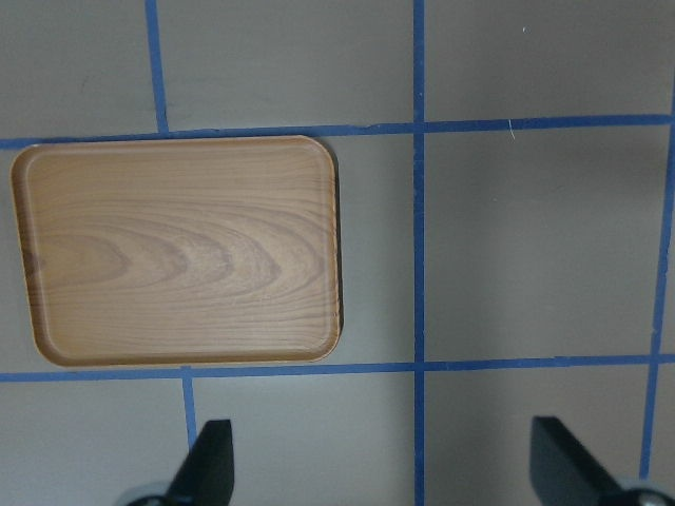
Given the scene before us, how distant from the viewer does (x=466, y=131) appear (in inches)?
18.20

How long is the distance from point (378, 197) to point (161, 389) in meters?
0.30

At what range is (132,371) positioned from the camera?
0.51m

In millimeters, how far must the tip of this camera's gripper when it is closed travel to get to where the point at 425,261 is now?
337

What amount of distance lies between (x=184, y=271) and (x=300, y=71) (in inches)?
8.85

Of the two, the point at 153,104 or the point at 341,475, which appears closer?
the point at 153,104

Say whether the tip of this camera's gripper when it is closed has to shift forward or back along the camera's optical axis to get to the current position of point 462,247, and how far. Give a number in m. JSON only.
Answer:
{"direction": "forward", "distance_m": 0.322}

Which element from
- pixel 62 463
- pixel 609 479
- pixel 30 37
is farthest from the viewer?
pixel 62 463

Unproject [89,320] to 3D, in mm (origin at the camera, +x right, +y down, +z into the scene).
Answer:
(-259, 70, 498)

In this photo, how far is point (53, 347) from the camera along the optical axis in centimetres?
50.3

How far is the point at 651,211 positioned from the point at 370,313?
29.2cm

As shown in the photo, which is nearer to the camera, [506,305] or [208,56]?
[208,56]

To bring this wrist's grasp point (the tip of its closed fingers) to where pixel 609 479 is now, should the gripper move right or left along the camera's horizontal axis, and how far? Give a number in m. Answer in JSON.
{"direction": "right", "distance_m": 0.051}

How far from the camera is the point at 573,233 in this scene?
479 mm

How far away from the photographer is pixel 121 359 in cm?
50.6

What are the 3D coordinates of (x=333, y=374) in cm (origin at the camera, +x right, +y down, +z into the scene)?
(-0.9, 12.8, 50.8)

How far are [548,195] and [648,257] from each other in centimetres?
12.0

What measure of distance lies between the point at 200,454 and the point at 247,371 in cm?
39.5

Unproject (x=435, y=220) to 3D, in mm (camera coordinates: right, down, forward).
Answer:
(91, -31, 478)

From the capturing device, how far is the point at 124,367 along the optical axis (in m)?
0.51

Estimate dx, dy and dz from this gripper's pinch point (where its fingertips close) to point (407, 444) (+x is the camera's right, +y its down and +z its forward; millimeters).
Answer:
(58, 148, 362)

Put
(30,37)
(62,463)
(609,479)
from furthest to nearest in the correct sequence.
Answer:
(62,463)
(30,37)
(609,479)

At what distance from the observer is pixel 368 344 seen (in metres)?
0.50

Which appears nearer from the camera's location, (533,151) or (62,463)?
(533,151)

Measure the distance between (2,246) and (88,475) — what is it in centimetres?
26.3

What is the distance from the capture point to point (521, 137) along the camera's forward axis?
1.519 feet

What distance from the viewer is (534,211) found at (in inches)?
18.72
